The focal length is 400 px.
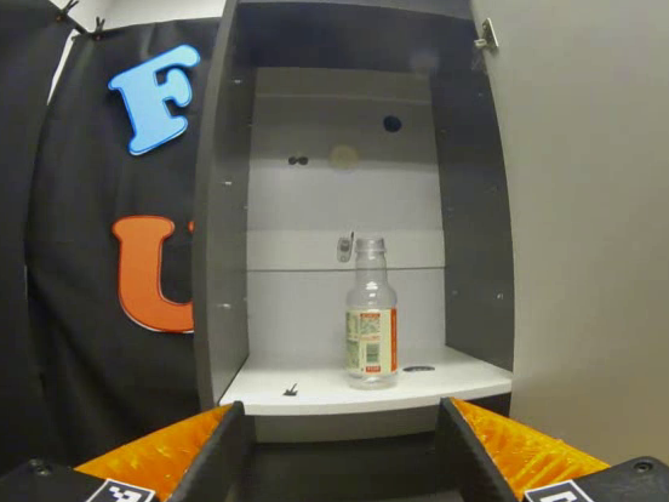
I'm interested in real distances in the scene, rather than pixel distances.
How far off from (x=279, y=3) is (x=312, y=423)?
2.420ft

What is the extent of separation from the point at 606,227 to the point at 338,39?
504mm

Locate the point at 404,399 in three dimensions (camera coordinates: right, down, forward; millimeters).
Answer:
(71, 177, 374)

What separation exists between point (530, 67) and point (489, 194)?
19.7 centimetres

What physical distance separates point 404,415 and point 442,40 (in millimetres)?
718

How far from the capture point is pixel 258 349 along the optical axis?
61.7 cm

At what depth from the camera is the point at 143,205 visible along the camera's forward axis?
2.662 feet

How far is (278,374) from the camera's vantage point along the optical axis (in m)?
0.494

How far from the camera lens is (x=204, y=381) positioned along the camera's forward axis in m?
0.349

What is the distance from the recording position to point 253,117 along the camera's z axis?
0.644m

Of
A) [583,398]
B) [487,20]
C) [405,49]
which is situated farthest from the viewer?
[405,49]

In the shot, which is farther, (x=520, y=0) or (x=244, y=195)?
(x=244, y=195)

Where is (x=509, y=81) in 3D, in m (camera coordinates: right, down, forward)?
(0.208, -0.229, 0.389)

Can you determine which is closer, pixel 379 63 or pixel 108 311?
pixel 379 63

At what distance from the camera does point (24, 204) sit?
0.704 meters

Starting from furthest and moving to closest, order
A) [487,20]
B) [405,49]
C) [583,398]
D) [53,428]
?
1. [53,428]
2. [405,49]
3. [487,20]
4. [583,398]

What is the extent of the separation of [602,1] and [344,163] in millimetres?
502

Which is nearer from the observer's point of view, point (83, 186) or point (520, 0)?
point (520, 0)

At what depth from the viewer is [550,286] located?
0.341 m

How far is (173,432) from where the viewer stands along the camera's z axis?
115 millimetres

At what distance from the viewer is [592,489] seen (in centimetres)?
6.2

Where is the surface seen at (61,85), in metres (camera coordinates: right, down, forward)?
(-0.756, -0.496, 0.771)

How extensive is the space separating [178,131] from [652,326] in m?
0.975
